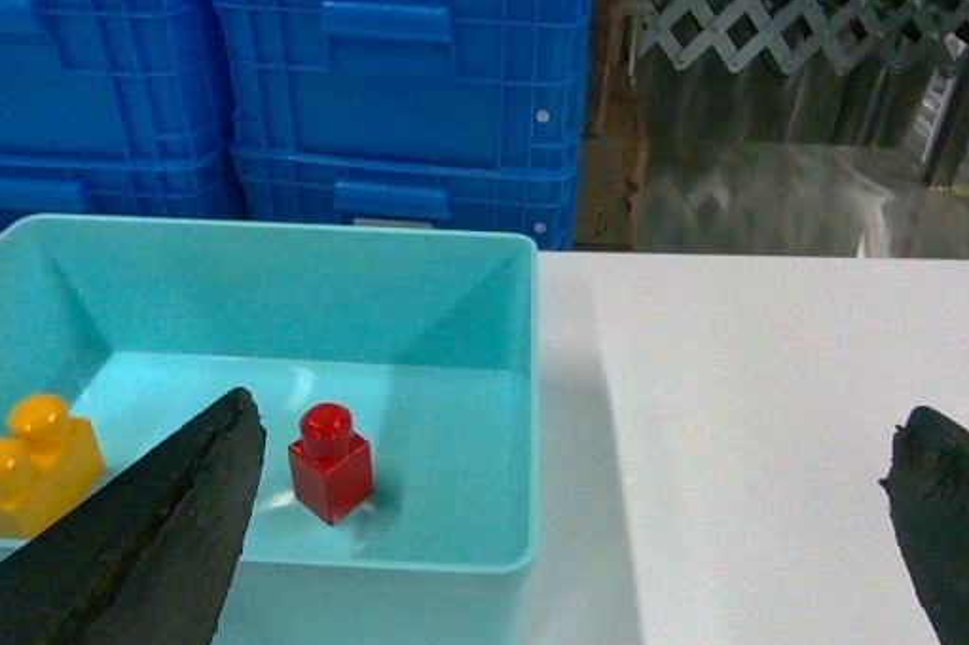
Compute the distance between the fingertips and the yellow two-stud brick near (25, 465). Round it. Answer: The gap from the gripper tips to the yellow two-stud brick near (25, 465) is around 34 centimeters.
